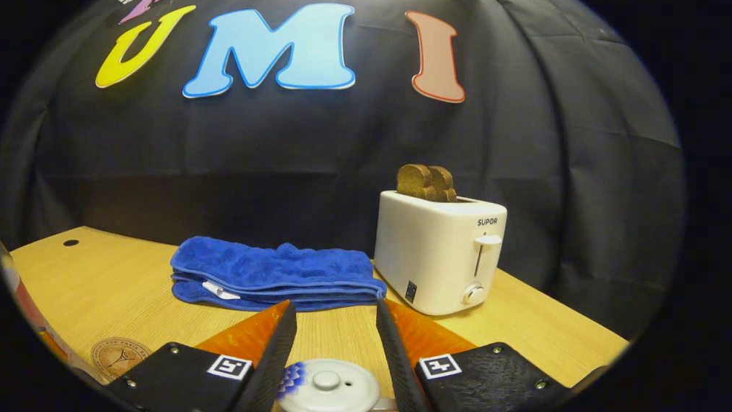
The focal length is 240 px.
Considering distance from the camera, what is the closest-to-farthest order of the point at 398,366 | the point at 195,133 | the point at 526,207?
1. the point at 398,366
2. the point at 195,133
3. the point at 526,207

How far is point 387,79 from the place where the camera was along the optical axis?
0.424 meters

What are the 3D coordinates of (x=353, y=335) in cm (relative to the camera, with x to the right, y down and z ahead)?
(-0.9, 16.4, 22.3)

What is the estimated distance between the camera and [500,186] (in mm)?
508

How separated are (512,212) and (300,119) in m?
0.533

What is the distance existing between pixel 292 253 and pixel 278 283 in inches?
4.21

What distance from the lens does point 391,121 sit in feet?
1.454

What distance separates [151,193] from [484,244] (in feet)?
1.952

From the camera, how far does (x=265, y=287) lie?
10.20 inches

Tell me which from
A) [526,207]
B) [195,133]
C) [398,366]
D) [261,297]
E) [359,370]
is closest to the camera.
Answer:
[398,366]

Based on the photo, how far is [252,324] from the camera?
0.106 meters

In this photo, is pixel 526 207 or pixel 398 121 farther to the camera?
pixel 526 207

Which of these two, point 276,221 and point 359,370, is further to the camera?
point 276,221

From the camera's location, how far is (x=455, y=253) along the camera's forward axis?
24.4 centimetres

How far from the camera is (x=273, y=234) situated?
16.63 inches

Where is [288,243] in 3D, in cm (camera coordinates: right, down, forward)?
(-15.1, 8.5, 43.4)

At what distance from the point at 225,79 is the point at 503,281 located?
2.248 ft

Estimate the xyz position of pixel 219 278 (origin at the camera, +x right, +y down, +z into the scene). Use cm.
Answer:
(-19.5, 11.4, 25.6)

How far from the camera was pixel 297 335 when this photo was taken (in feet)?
0.691

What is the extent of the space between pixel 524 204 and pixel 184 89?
2.702 feet

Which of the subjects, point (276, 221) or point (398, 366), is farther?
point (276, 221)

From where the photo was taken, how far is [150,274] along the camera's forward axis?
9.61 inches

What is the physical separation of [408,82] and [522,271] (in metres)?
0.578
